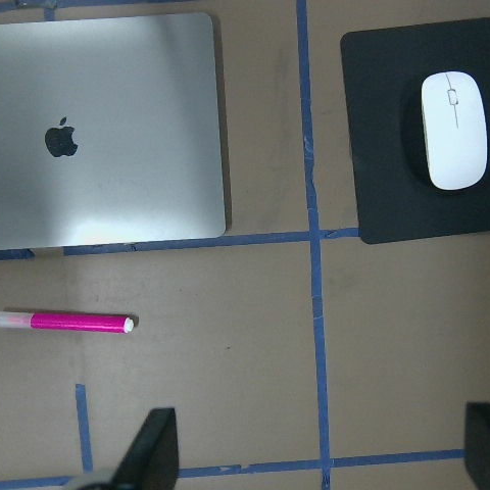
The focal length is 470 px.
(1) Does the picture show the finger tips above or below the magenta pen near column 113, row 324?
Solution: In the picture, the finger tips are below the magenta pen near column 113, row 324.
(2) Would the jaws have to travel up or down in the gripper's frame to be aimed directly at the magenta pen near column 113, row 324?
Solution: In the gripper frame, pointing straight at the magenta pen near column 113, row 324 requires the gripper to move down.
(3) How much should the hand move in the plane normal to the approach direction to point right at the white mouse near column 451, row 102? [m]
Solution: You'd move 0.142 m to the right and 0.161 m up.
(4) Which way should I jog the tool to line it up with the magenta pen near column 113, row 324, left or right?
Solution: Left for the magenta pen near column 113, row 324.
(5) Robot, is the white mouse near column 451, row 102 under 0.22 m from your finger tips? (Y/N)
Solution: N.
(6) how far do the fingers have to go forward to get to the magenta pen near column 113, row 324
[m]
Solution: 0.296 m more.
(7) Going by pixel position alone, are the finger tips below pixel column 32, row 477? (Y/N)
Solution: N.
